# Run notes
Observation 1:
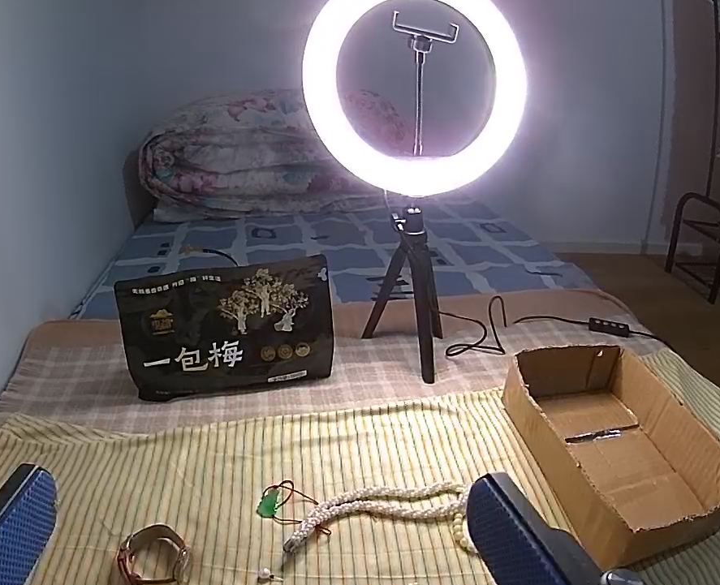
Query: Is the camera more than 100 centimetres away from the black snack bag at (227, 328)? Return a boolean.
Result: false
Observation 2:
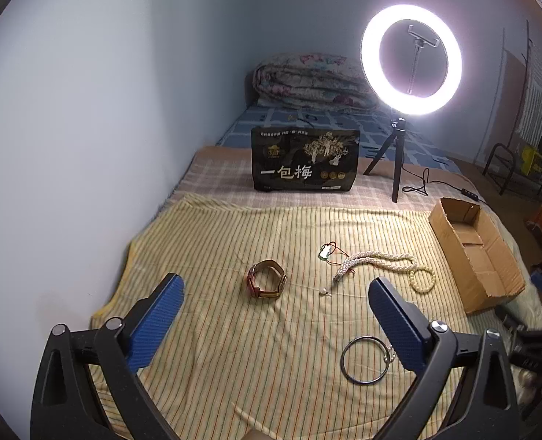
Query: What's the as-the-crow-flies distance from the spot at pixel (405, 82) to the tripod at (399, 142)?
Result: Straight line: 14.8 centimetres.
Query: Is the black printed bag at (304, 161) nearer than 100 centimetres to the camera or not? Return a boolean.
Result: true
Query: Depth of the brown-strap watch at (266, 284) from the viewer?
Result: The depth is 33.1 centimetres.
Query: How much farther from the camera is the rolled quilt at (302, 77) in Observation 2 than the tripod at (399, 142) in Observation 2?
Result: Around 55.3 centimetres deeper.
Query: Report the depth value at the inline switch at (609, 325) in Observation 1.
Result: That's 72.1 centimetres.
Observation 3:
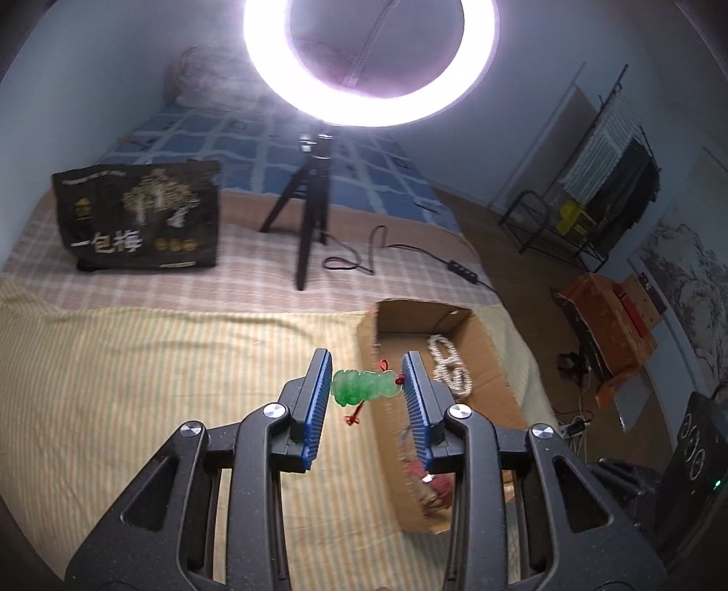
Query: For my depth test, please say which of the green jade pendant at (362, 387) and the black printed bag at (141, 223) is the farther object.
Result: The black printed bag, by depth.
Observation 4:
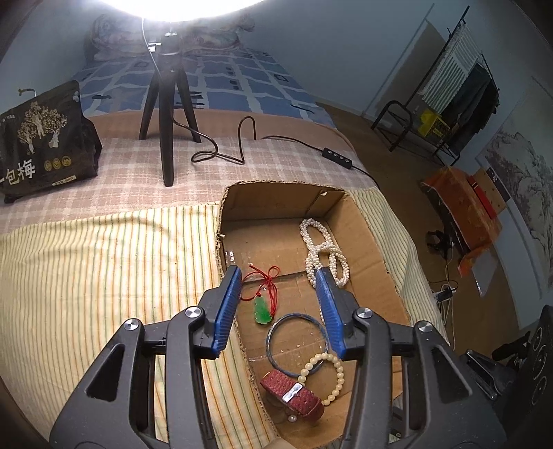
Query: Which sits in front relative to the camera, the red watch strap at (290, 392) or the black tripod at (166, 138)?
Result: The red watch strap is nearer the lens.
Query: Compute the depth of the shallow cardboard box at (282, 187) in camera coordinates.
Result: I'd estimate 24.0 centimetres.
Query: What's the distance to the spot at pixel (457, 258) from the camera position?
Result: Close to 104.9 centimetres.
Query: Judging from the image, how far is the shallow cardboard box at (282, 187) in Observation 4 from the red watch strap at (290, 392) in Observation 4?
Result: Close to 20.4 centimetres.
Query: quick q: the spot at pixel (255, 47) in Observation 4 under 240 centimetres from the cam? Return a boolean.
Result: true
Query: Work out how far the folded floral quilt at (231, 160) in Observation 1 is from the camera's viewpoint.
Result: The folded floral quilt at (231, 160) in Observation 1 sits about 123.0 centimetres away.
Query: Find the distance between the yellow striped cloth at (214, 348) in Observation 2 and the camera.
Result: Its depth is about 25.3 centimetres.
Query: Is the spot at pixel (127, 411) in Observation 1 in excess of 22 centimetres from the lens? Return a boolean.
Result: true
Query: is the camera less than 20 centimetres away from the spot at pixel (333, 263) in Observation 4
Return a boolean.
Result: false
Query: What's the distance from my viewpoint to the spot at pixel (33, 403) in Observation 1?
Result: I'd say 49.5 centimetres.
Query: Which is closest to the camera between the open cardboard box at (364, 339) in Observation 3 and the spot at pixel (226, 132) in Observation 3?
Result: That's the open cardboard box at (364, 339) in Observation 3.
